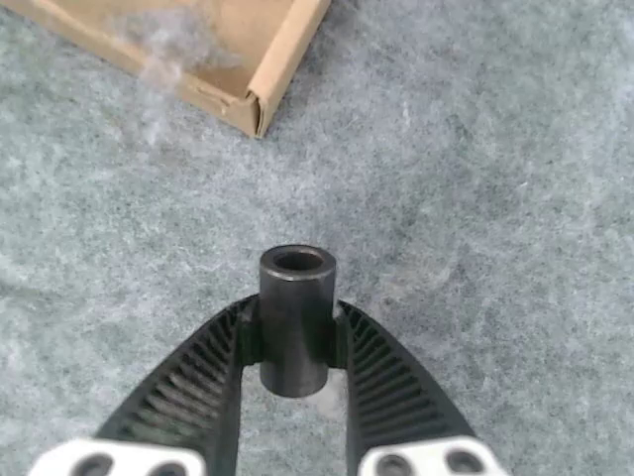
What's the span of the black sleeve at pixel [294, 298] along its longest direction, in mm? about 41 millimeters
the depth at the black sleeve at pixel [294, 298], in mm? about 110 millimeters
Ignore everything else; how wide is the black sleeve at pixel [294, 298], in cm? about 2.0 centimeters
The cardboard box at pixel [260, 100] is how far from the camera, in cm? about 11.3 centimeters
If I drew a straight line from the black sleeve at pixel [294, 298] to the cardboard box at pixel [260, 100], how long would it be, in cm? about 5.1 centimeters
